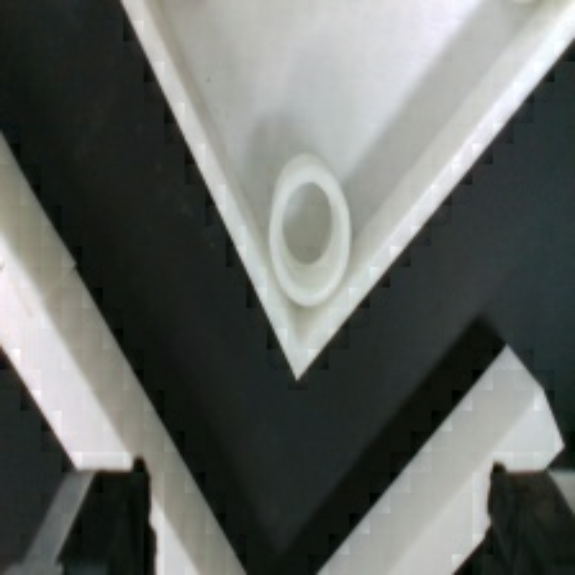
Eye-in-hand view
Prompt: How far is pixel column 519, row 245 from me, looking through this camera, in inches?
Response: 7.7 inches.

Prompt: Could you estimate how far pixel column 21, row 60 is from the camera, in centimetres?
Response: I'd say 17.3 centimetres.

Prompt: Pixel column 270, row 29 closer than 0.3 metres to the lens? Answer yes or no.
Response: Yes.

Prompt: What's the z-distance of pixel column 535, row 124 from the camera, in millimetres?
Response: Depth: 187 millimetres.

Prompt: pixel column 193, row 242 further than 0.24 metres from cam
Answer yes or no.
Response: No.

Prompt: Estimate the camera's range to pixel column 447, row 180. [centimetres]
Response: Depth: 16.2 centimetres.

